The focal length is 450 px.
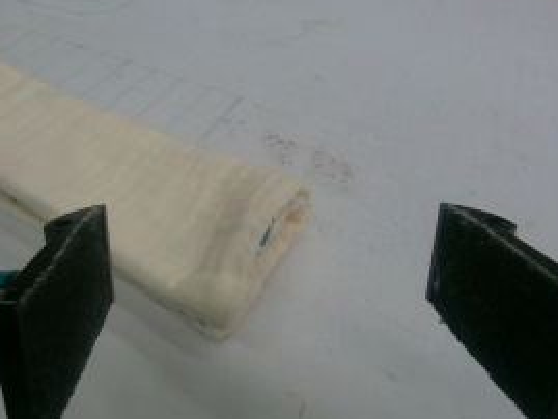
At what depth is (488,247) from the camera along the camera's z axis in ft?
0.292

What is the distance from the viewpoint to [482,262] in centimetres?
9.1

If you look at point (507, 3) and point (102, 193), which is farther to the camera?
point (507, 3)

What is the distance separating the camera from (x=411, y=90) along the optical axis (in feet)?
0.897

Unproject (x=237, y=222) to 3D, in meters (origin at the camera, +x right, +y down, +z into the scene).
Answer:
(-0.015, 0.005, 0.155)

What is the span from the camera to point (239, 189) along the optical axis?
6.81 inches

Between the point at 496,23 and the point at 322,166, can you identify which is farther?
the point at 496,23

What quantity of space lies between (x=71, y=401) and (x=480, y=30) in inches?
13.52

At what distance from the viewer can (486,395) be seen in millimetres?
152

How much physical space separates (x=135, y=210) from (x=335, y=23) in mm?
225

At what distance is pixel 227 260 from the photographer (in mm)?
145

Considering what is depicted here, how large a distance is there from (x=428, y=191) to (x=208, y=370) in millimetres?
129

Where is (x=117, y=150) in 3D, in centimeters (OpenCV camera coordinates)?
(-7.0, -2.5, 18.8)

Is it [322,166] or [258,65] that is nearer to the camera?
[322,166]

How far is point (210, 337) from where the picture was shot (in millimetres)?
153

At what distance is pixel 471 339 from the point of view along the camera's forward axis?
9.3cm

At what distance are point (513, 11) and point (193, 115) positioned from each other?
27.2 cm

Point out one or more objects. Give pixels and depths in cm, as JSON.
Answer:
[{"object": "cloth", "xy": [42, 162], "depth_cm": 17.4}]
